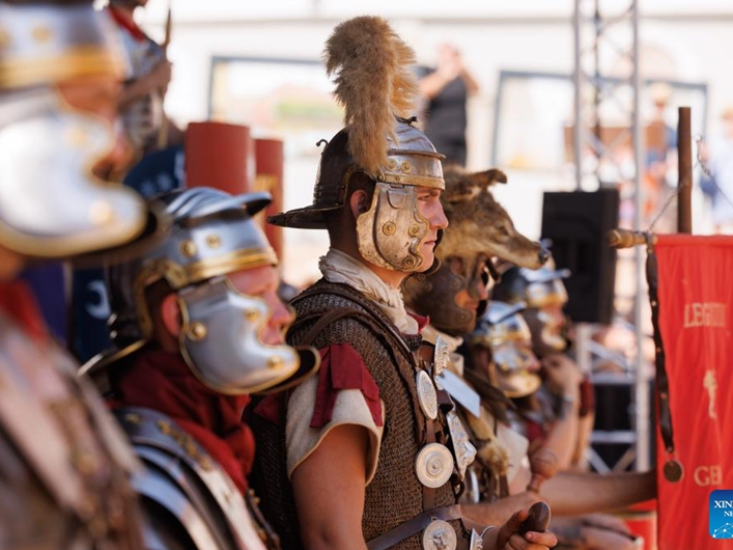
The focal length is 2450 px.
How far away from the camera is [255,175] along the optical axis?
9733mm

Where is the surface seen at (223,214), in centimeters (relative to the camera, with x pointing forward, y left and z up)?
(479, 28, 12)

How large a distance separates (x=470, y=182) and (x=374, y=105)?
2496 millimetres

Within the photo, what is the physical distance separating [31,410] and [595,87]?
13.5m

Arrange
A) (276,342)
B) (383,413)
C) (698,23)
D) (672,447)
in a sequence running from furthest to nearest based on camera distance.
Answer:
(698,23) → (672,447) → (383,413) → (276,342)

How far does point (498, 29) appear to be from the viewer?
28.9 metres

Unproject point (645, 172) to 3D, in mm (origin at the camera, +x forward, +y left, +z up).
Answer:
(24243, -2762, 1011)

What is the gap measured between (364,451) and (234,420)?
1.30 meters

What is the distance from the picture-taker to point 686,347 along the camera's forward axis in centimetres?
892

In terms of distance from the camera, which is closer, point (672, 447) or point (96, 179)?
point (96, 179)

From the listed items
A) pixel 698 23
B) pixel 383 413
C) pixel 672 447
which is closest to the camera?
pixel 383 413

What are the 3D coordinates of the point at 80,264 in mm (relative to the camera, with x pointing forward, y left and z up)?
(3672, 430, 16)

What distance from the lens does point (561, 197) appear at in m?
14.8

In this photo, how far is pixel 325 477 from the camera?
5996 millimetres

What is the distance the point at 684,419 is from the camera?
880 cm

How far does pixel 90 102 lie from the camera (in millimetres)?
3647

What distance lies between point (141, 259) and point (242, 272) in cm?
20

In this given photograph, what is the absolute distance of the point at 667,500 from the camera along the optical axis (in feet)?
28.3

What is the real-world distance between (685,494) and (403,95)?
210cm

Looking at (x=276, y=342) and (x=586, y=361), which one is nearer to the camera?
(x=276, y=342)

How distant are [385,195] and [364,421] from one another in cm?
104

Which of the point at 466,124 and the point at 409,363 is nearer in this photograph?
the point at 409,363

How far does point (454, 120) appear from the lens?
73.0 feet
